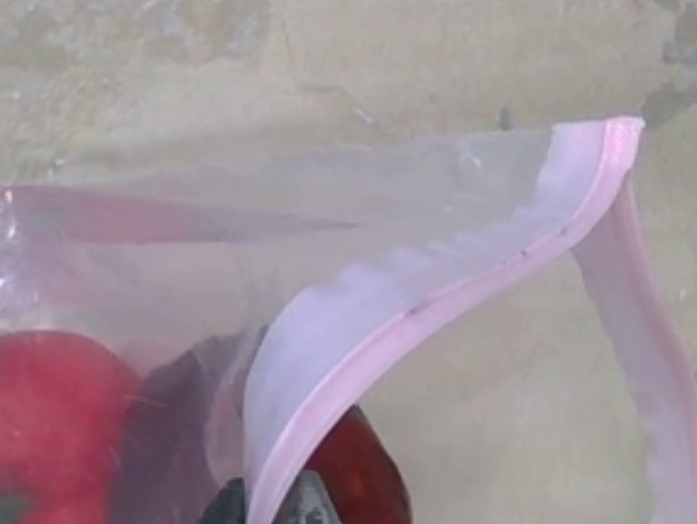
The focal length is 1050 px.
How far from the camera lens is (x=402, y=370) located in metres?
0.374

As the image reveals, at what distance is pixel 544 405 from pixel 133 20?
21.3 centimetres

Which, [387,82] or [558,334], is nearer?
[558,334]

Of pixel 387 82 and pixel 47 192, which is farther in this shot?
pixel 387 82

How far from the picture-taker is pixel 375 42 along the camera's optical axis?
0.411 meters

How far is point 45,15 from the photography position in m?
0.408

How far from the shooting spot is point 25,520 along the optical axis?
0.901ft

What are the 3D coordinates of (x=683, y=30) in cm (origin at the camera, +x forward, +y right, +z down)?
(41.9, 13.1, -9.0)

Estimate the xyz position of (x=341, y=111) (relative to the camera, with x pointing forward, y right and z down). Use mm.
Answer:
(402, -3, -57)

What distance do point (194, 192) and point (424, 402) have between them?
0.114m

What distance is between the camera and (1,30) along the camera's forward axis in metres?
0.406

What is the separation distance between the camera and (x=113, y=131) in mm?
396

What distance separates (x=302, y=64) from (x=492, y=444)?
0.160 meters

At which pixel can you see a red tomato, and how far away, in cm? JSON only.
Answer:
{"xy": [8, 454], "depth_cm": 27.8}

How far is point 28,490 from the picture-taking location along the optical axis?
27.5 centimetres

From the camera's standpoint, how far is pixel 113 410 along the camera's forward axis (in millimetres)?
284

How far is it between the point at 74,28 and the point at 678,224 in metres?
0.241
